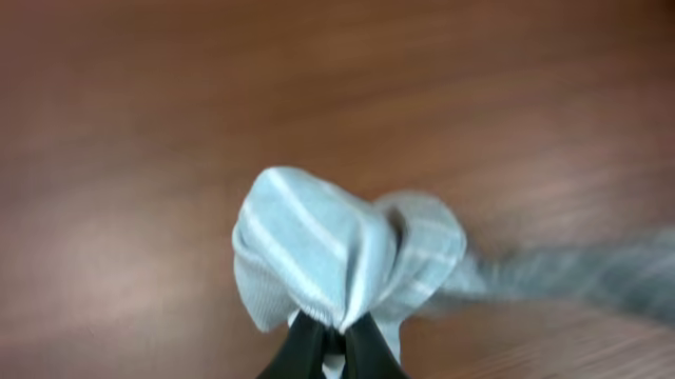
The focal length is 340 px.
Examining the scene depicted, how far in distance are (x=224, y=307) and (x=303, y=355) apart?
0.28 metres

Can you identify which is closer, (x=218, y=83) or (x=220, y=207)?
(x=220, y=207)

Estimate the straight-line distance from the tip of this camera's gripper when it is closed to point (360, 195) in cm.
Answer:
25.4

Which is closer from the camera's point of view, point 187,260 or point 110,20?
point 187,260

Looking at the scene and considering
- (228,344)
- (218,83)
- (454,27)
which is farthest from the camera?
(454,27)

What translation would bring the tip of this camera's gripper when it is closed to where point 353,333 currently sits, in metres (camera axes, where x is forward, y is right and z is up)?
(-0.026, 0.004, 0.005)

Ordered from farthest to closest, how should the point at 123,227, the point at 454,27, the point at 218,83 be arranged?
1. the point at 454,27
2. the point at 218,83
3. the point at 123,227

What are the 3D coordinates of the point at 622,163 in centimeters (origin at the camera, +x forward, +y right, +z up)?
(36.9, 31.0, 2.9)

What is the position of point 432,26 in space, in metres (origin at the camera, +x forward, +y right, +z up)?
(0.401, 0.111, 0.193)

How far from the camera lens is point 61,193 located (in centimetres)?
33.4

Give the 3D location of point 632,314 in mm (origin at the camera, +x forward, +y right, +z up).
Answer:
(331, 287, -121)

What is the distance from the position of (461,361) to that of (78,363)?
1.125 ft

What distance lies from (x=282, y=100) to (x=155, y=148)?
5.49 inches

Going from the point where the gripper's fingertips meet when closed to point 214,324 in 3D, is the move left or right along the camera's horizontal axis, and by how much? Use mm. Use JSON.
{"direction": "left", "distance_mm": 112}

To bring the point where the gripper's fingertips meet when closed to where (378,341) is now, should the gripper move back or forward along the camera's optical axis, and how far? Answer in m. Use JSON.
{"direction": "back", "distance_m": 0.029}

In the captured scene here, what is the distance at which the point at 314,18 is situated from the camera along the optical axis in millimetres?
397

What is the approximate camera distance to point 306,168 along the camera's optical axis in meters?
0.35

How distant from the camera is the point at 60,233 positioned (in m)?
0.33

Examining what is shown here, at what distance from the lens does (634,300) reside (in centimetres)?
33.4

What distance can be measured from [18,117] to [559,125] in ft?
1.90

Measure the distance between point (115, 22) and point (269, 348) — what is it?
0.39m

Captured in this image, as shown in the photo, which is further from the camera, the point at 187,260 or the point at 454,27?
the point at 454,27

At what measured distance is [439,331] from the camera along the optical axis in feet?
1.05

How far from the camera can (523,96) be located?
1.260 ft

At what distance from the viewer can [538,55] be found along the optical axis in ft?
1.31

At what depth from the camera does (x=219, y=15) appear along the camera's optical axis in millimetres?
393

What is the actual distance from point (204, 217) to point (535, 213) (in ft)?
1.10
